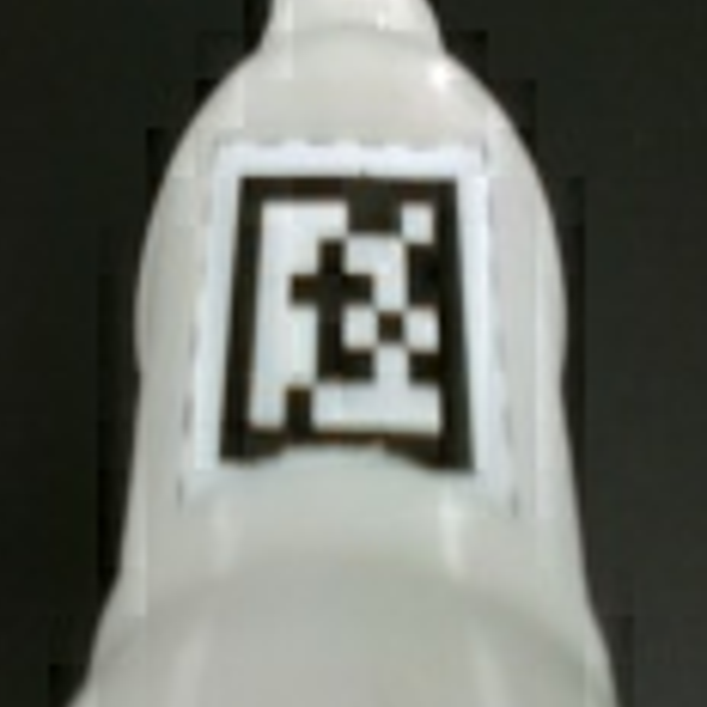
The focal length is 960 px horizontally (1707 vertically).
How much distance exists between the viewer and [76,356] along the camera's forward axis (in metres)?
0.191

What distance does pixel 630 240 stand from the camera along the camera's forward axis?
220mm

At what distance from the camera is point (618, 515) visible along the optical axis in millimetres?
199

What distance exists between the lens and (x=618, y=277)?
216mm

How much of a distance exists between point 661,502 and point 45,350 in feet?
0.412

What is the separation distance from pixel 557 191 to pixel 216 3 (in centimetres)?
8.1

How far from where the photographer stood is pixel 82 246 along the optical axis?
0.199 m

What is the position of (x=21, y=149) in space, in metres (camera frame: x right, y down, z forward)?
(-0.072, -0.025, 0.204)

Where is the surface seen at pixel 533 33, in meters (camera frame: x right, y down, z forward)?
(0.042, -0.043, 0.233)

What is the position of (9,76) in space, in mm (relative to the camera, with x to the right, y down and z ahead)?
(-77, -35, 209)

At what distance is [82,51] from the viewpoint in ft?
0.700

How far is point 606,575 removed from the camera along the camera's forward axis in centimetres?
19.6

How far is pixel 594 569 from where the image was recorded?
0.642ft

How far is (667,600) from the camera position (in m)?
0.196
